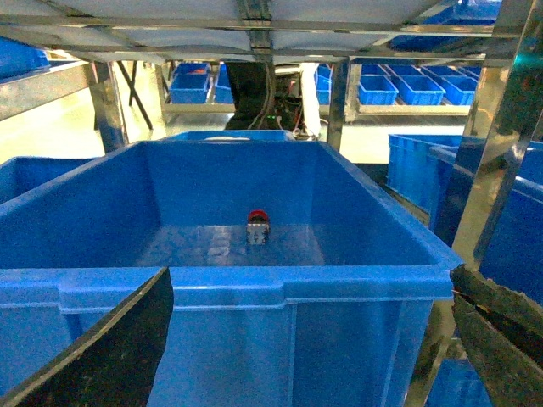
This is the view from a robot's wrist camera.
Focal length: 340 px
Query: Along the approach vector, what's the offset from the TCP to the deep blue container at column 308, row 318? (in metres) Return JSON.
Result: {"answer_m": 0.072}
